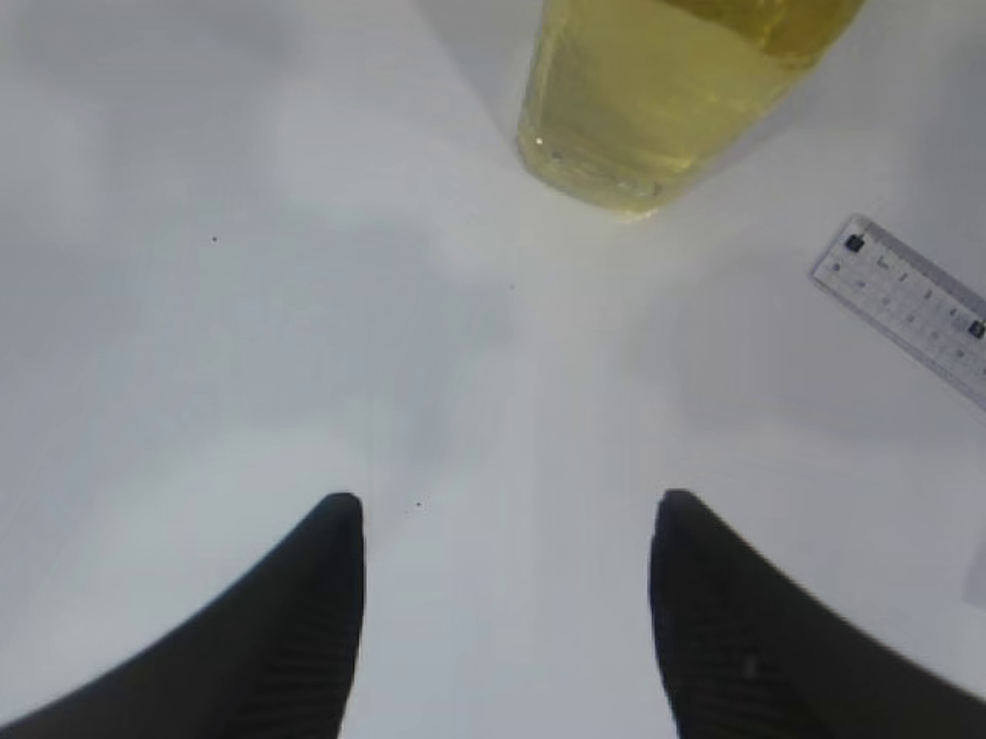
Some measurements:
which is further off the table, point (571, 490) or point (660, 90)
point (660, 90)
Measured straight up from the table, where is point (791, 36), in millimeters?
123
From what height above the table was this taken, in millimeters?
262
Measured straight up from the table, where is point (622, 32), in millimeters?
112
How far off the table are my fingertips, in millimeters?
140
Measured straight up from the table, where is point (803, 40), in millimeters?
123
